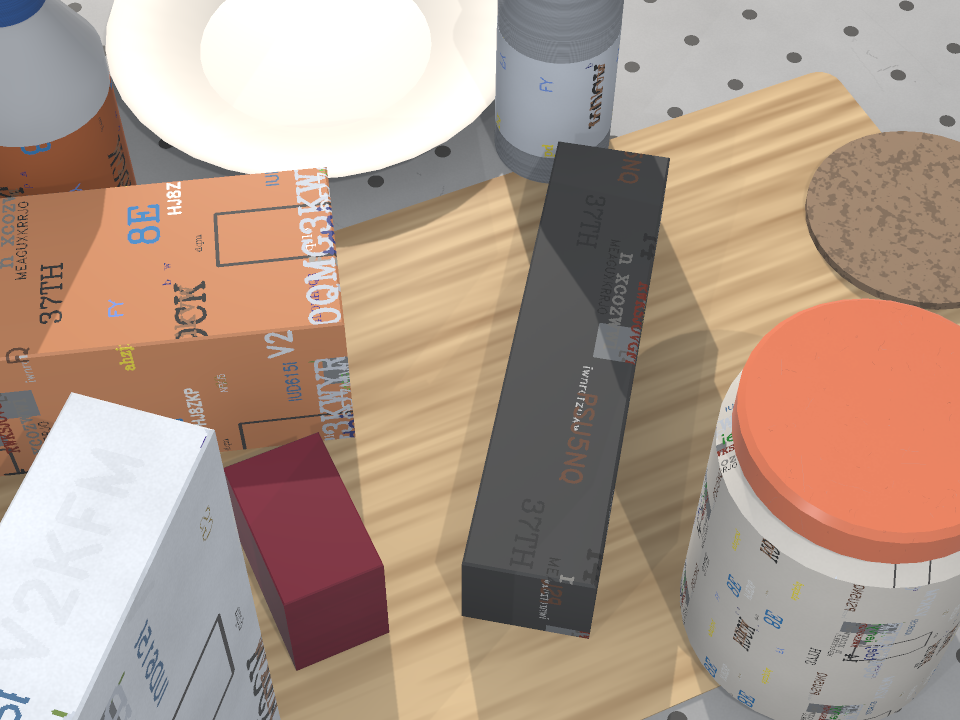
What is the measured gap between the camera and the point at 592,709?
0.519 metres

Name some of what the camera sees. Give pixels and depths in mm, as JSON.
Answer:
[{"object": "jar", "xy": [832, 515], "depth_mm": 422}, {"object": "box", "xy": [566, 395], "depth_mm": 545}]

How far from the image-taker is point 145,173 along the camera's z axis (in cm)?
65.2

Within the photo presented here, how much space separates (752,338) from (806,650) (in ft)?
0.539

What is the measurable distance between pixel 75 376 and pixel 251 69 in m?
0.203

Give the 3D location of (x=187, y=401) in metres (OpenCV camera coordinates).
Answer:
(-0.098, 0.014, 0.546)

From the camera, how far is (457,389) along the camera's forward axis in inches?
23.27

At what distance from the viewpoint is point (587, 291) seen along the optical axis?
22.48 inches

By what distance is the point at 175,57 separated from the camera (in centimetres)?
67.8

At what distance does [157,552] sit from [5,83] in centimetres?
24.2

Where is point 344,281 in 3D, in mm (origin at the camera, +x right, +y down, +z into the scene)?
(-52, -30, 620)

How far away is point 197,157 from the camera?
25.08 inches

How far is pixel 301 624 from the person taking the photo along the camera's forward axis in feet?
1.648

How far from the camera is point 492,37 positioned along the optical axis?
68.0 centimetres

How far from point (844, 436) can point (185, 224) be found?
235mm

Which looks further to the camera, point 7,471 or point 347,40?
point 347,40

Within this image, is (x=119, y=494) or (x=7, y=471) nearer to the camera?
(x=119, y=494)

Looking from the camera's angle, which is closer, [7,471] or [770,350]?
[770,350]
